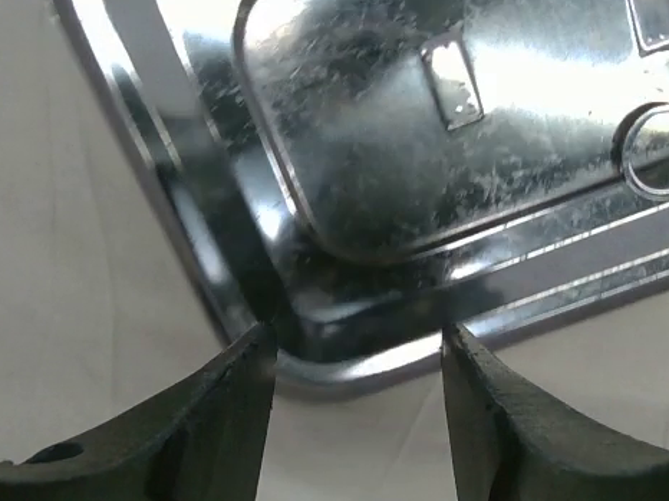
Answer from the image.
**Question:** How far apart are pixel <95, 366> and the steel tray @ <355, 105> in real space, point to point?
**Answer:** approximately 12.3 cm

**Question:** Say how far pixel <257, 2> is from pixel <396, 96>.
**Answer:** approximately 4.7 cm

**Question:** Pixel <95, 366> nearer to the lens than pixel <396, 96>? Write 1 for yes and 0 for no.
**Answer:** 0

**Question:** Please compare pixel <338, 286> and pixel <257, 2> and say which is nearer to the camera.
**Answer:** pixel <257, 2>

